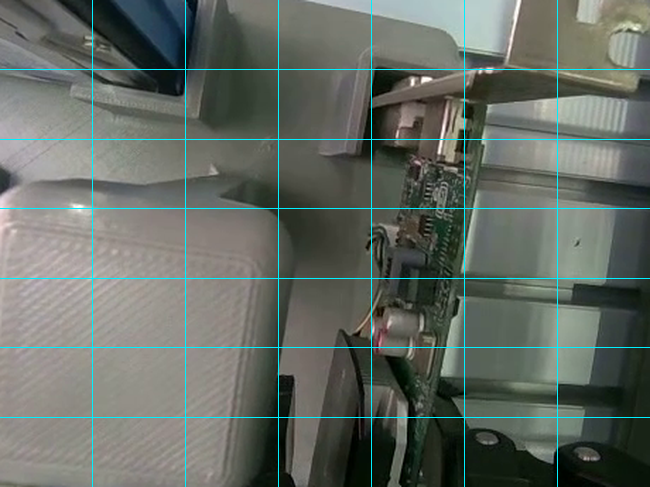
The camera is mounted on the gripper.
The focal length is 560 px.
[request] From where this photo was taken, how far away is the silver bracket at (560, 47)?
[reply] About 2.8 in
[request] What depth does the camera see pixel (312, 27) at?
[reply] About 7.2 in
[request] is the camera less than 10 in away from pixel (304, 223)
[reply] Yes
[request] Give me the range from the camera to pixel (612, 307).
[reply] About 8.4 in
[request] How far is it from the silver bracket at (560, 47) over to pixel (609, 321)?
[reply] About 6.8 in
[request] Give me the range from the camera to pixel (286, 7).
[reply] About 7.2 in
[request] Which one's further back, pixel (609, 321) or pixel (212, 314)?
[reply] Pixel (609, 321)
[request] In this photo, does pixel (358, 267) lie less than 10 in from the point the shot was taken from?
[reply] Yes
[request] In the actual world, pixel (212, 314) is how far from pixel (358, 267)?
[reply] About 5.8 in
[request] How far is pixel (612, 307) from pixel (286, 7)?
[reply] About 6.5 in
